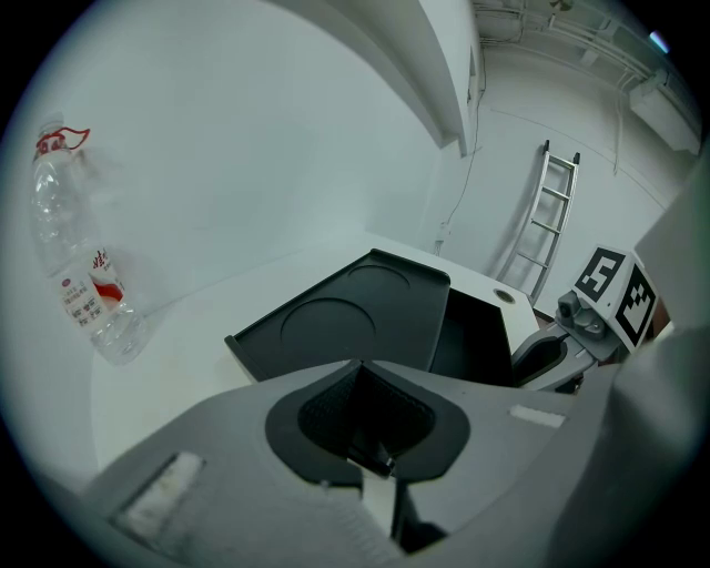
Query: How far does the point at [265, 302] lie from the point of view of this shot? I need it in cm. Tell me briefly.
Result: The camera is 24.6 centimeters from the point at [265, 302].
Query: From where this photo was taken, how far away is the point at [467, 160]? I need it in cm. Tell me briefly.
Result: Somewhere near 128.5 centimeters.
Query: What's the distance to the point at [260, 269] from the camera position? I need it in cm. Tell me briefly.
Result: I'd estimate 32.3 centimeters.
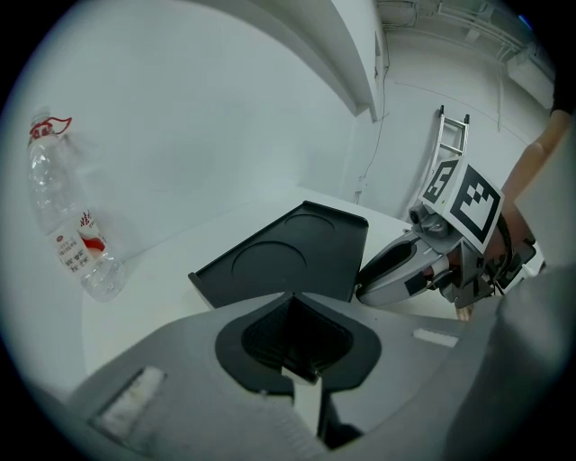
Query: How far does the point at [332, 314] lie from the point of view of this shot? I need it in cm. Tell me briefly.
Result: The camera is 6.9 centimeters from the point at [332, 314].
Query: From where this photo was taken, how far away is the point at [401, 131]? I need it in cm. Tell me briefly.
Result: Somewhere near 117.6 centimeters.
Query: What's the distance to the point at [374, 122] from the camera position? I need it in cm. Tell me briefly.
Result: I'd estimate 125.4 centimeters.
